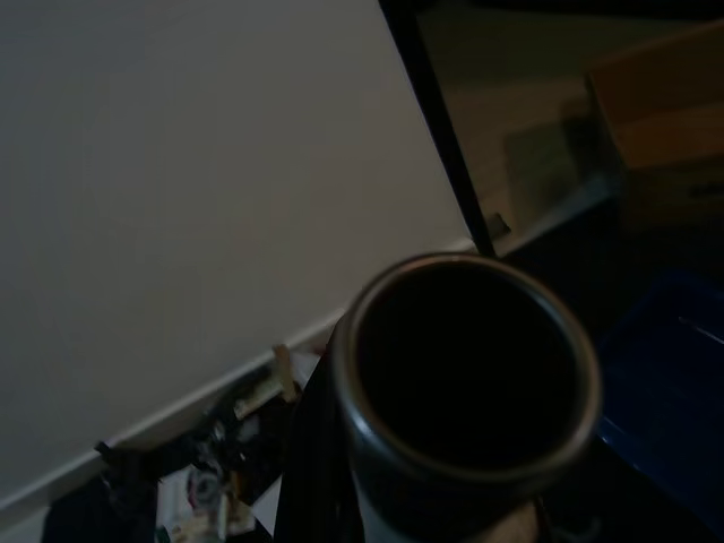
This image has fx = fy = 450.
For point (104, 164) versus point (382, 458), the deeper object is point (104, 164).
Point (343, 384) is at a depth of 0.065 m.
Point (343, 384) lies at a distance from point (415, 144) of about 0.580 m.
Measured in 3D, the distance from point (137, 114) to point (382, 458) is 0.498 m.
The camera's distance to point (285, 496) comes out to 0.089 m.
The image puts point (415, 144) at a depth of 0.606 m.
Comparing point (137, 114) and point (576, 398), the smaller distance from the camera belongs to point (576, 398).
As the crow flies, point (285, 496) to point (104, 164) is 0.504 m.
